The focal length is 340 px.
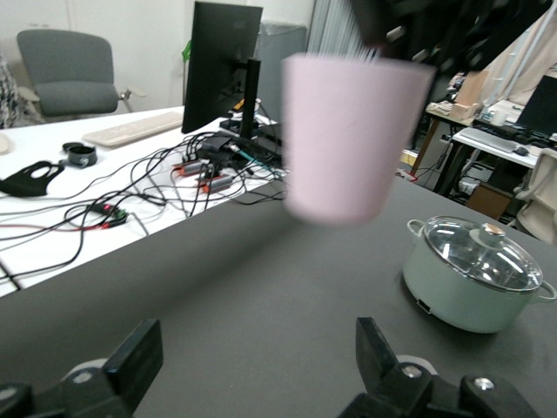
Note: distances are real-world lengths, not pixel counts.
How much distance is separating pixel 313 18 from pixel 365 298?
2326mm

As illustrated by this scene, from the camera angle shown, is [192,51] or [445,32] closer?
[445,32]

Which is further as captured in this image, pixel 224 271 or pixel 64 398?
pixel 224 271

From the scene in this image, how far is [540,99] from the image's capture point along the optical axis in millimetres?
2086

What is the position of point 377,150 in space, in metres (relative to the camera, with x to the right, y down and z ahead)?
(0.061, -0.040, 0.214)

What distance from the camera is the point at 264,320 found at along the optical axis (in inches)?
24.30

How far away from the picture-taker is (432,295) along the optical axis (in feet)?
2.229

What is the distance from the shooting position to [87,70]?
6.091ft

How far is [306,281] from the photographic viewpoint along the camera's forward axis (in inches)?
28.37

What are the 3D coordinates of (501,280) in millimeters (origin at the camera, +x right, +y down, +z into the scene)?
(414, 128, 629)

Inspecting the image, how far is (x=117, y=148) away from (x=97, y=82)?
3.702ft

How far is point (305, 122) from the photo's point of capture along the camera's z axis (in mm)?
220

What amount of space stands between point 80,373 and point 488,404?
11.9 cm

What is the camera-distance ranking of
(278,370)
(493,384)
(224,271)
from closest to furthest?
(493,384) → (278,370) → (224,271)

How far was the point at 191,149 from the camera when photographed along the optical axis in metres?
1.102

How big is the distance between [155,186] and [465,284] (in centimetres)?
77.6

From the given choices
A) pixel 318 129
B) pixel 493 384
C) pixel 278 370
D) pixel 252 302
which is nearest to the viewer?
pixel 493 384

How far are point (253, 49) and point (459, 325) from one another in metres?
1.021

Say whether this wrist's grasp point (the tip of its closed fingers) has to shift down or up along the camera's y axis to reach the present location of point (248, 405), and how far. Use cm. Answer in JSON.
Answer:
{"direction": "down", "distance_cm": 21.7}

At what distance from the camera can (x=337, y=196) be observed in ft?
0.755

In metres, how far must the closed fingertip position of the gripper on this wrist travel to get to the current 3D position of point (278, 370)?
0.422

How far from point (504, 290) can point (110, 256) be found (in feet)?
2.470

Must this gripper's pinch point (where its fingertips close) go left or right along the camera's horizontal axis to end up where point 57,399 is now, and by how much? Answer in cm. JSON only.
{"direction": "left", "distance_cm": 5.7}

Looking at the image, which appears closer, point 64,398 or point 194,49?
point 64,398

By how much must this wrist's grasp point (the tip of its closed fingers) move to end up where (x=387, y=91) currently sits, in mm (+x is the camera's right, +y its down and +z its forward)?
(73, -134, 33)

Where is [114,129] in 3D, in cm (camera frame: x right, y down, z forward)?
(-56.6, -28.3, 113.8)

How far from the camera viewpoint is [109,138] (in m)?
1.078
